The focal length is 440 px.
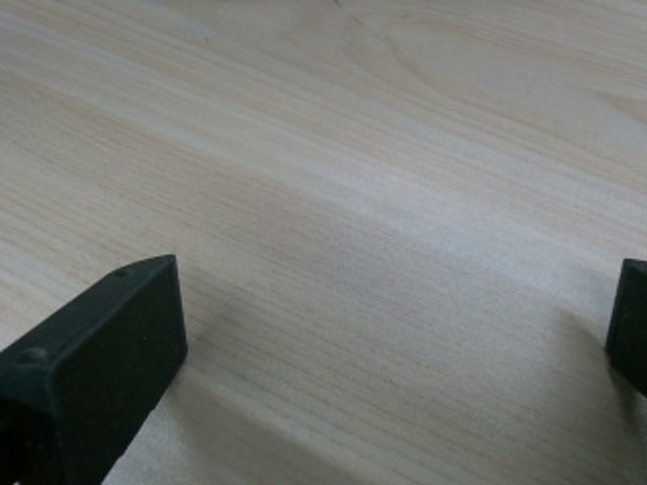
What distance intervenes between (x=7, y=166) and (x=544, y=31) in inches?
5.24

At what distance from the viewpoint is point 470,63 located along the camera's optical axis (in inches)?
4.21

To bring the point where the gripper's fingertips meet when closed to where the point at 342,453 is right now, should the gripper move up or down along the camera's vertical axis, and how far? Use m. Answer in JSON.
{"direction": "down", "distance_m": 0.026}

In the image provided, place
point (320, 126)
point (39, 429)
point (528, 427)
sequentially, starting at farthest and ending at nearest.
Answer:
point (320, 126), point (528, 427), point (39, 429)

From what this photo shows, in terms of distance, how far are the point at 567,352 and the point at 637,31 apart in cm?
9.4

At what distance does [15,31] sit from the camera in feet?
0.397

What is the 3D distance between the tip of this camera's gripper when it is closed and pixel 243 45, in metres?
0.068

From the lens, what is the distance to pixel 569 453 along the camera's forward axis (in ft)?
0.214

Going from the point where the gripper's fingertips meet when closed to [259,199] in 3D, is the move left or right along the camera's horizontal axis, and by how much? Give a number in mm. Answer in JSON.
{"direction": "left", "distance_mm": 29}

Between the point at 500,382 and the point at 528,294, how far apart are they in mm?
18

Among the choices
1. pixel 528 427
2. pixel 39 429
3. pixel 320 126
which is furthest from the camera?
pixel 320 126

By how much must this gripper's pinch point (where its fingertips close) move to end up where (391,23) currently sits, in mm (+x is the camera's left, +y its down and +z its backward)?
(-2, -65, -4)

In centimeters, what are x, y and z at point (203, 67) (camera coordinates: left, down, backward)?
(2.9, -4.3, -11.0)

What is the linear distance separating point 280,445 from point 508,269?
5.0 centimetres

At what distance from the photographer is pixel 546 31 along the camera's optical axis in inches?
4.40

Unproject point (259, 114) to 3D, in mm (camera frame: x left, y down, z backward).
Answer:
(14, -29, -102)

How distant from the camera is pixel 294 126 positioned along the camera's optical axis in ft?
0.327

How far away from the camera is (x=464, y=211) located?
0.087m

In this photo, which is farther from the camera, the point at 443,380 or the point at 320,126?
the point at 320,126

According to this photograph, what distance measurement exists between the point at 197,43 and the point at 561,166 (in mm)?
93

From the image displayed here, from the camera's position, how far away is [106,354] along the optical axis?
54 mm

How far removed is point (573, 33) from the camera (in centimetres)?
11.1

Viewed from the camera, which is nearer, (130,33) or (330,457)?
(330,457)

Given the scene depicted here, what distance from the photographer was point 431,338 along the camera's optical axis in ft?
0.246

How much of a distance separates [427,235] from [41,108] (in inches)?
3.68

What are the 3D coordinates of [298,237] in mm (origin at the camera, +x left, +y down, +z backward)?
(5, -1, -86)
